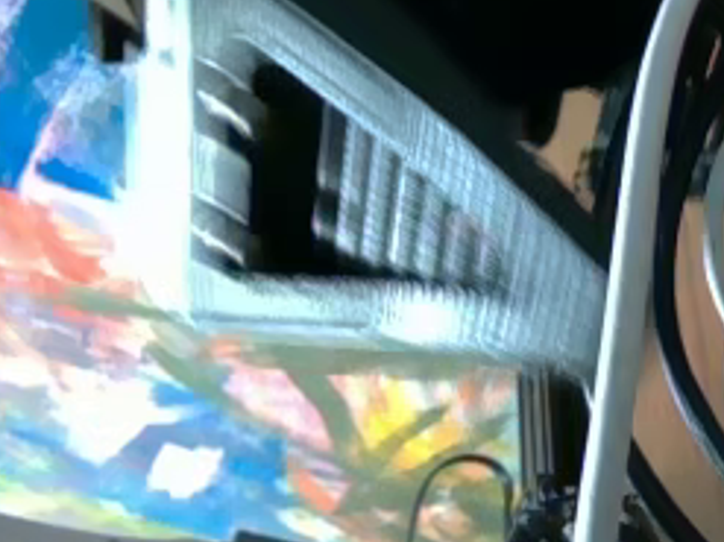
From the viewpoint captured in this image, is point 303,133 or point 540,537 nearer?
point 540,537

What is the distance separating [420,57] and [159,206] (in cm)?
4.7

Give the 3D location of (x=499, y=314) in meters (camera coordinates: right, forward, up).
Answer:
(0.018, 0.122, -0.006)

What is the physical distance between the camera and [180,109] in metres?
0.14

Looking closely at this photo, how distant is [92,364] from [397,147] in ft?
3.85

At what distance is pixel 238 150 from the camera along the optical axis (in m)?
0.14

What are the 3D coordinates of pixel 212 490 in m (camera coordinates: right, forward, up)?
(-0.204, 1.449, -0.315)

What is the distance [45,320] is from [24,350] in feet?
0.23

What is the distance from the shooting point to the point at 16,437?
138.1cm

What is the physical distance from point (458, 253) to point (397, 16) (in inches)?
1.27

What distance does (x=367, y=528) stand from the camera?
1.50m

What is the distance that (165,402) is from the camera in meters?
1.29

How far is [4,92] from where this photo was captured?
3.091 ft

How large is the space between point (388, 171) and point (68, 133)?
89.8 cm

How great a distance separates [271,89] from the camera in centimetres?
13.2

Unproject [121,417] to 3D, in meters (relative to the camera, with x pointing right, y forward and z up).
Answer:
(-0.299, 1.323, -0.188)

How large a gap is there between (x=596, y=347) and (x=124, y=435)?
1.30m

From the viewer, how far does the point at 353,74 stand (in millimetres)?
124

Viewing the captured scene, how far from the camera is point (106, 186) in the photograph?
3.342 feet
